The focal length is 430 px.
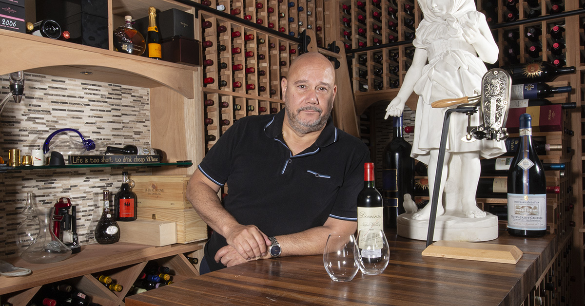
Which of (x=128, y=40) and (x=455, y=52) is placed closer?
(x=455, y=52)

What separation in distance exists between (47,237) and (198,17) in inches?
56.7

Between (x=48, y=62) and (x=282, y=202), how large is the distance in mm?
1157

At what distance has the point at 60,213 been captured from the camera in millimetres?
2053

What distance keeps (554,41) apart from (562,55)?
0.37 feet

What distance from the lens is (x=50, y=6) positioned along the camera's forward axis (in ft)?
6.73

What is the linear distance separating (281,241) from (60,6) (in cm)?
161

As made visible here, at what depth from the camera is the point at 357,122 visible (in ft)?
11.9

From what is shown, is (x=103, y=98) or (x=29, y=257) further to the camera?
(x=103, y=98)

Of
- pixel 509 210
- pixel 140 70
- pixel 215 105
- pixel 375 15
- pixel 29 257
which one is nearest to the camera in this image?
pixel 509 210

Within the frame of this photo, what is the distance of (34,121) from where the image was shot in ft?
6.91

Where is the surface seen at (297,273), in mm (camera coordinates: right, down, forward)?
(13, 296, 1056)

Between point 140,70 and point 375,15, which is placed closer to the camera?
point 140,70

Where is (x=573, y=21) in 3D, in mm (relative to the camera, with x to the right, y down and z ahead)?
(1845, -867, 2830)

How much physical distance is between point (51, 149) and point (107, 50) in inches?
21.4

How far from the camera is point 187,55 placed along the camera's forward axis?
2385 millimetres

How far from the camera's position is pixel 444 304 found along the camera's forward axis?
0.79m

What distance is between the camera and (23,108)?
207 cm

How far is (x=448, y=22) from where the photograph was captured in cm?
158

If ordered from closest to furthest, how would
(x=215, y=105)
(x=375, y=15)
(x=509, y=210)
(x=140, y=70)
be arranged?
(x=509, y=210)
(x=140, y=70)
(x=215, y=105)
(x=375, y=15)

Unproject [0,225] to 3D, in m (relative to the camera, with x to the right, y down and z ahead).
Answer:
(-1.32, 0.33, 1.95)

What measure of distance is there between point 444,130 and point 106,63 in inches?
61.4

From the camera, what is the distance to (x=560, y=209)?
1.84 meters
